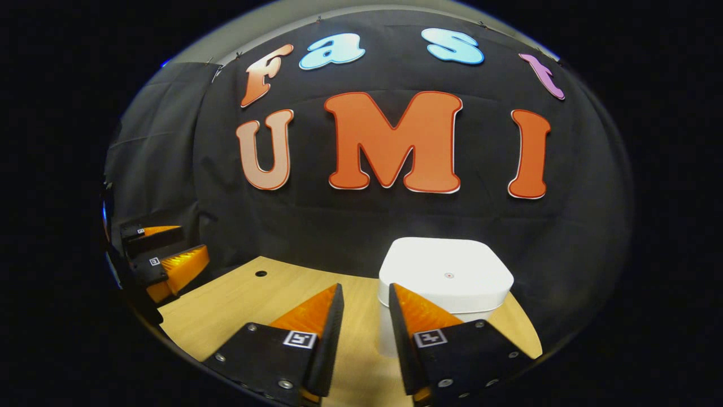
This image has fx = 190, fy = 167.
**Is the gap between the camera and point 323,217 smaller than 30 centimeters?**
no

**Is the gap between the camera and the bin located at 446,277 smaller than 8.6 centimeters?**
no

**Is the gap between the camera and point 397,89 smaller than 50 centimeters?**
yes

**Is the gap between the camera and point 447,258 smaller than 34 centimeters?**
yes

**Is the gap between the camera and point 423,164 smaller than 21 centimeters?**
no

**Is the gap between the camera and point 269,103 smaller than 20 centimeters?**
no

